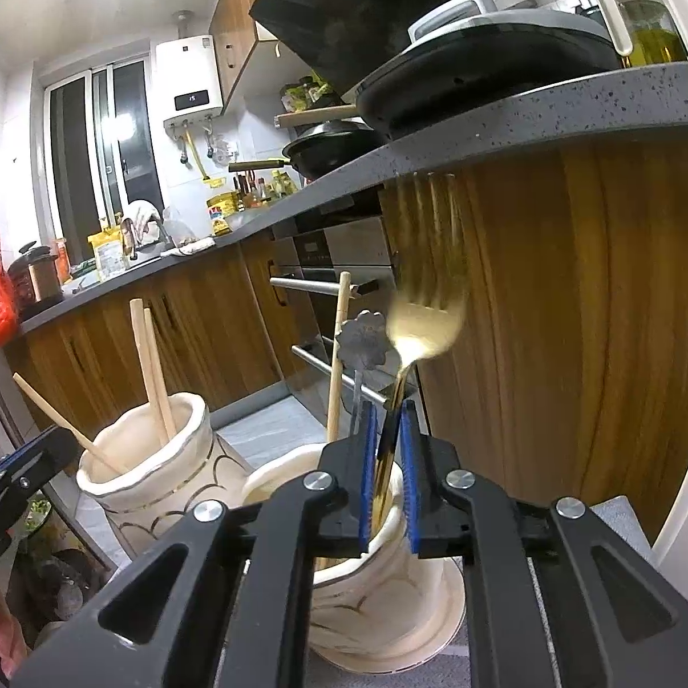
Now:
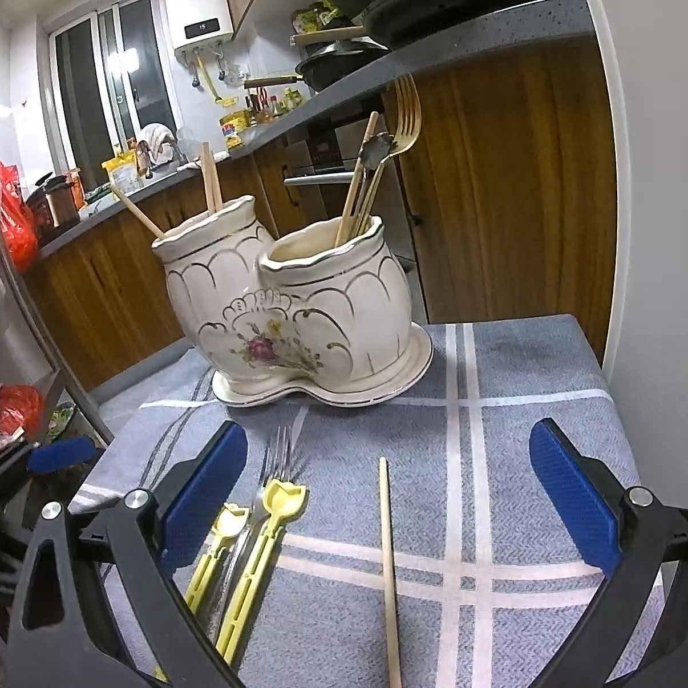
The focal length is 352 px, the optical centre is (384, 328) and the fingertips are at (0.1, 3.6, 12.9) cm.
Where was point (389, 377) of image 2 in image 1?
[414, 646]
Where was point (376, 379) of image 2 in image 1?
[397, 649]
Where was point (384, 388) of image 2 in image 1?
[409, 659]
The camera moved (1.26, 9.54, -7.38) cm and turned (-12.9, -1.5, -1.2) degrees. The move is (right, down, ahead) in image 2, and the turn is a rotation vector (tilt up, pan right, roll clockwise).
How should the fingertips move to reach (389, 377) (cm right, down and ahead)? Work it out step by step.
In image 1: (414, 646)
Lens distortion: too large to triangulate
Depth by eye: about 22.9 cm
Right of the camera = (x - centre x) * depth / focal length = (389 - 384) * 22.9 / 352 = 0.3 cm
Down from the camera = (y - centre y) * depth / focal length = (377 - 328) * 22.9 / 352 = 3.2 cm
From the fingertips = (right, down, depth) - fingertips = (0.3, 3.2, 22.9) - (0.1, 3.6, 12.9) = (0.2, -0.4, 10.0) cm
Between the fingers? no
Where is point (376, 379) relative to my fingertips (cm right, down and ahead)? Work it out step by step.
In image 1: (397, 649)
Lens distortion: too large to triangulate
Depth by eye: about 22.6 cm
Right of the camera = (x - centre x) * depth / focal length = (376 - 384) * 22.6 / 352 = -0.5 cm
Down from the camera = (y - centre y) * depth / focal length = (379 - 328) * 22.6 / 352 = 3.3 cm
From the fingertips = (right, down, depth) - fingertips = (-0.5, 3.3, 22.6) - (0.1, 3.6, 12.9) = (-0.6, -0.3, 9.7) cm
Between the fingers? no
